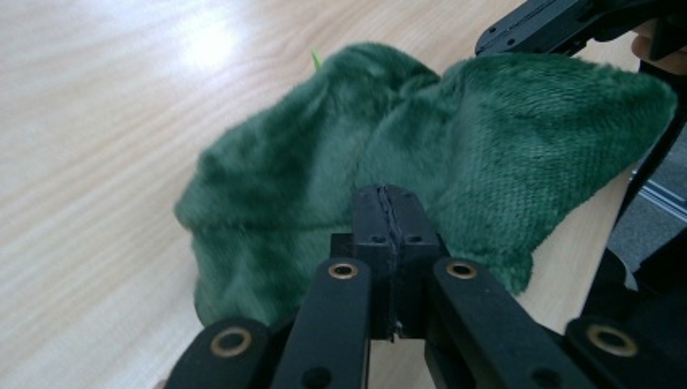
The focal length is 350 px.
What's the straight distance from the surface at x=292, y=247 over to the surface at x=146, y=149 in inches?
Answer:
5.2 inches.
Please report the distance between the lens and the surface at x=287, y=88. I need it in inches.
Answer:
9.7 inches.
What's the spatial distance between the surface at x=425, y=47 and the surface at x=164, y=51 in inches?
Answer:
7.9 inches.
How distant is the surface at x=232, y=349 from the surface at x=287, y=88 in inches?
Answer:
8.5 inches.
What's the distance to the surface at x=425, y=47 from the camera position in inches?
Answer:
11.5 inches.
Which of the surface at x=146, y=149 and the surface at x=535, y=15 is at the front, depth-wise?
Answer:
The surface at x=535, y=15.
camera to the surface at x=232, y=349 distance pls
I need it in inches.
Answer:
2.2 inches.
